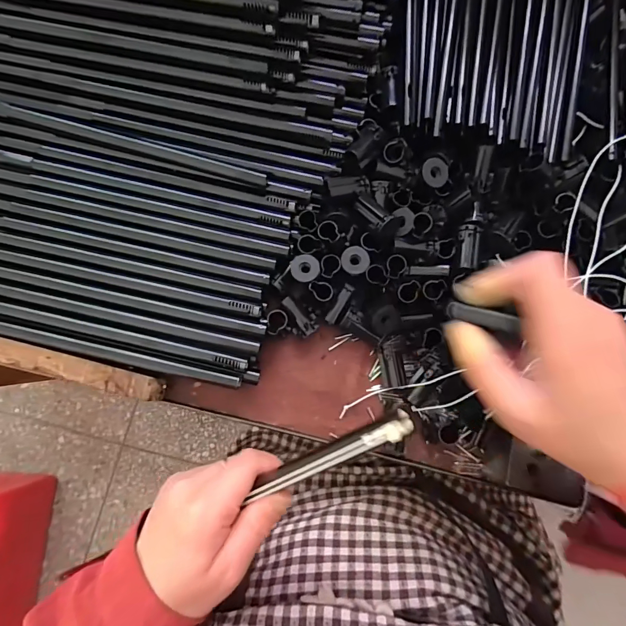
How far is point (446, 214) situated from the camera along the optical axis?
1.010 feet

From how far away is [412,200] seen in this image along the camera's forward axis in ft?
1.01

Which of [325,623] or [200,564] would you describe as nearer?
[200,564]

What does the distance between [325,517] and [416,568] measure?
0.08 meters

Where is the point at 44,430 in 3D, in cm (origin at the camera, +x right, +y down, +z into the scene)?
(-68.5, 29.9, 98.2)

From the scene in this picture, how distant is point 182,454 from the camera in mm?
978

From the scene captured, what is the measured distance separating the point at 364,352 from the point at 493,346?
12.9cm

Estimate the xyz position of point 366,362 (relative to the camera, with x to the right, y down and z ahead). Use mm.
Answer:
(44, 41, 316)

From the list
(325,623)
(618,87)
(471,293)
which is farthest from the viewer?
(618,87)

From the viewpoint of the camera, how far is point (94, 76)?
0.31 meters

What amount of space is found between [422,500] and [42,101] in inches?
18.35

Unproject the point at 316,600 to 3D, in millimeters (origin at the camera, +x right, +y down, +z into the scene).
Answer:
(2, 200, 268)

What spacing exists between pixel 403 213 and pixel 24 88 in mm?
317

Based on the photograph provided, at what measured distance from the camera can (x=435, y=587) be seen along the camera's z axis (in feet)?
0.94

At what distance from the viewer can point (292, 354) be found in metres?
0.32

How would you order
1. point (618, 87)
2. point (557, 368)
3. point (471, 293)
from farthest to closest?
point (618, 87) → point (471, 293) → point (557, 368)

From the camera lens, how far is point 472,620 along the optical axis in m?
0.28

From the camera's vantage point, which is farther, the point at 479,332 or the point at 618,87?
the point at 618,87

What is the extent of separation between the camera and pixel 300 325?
0.30 meters

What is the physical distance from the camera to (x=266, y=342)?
1.023 feet

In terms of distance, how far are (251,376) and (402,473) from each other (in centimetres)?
19.1

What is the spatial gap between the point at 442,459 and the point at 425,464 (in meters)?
0.01

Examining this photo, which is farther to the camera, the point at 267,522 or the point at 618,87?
the point at 618,87
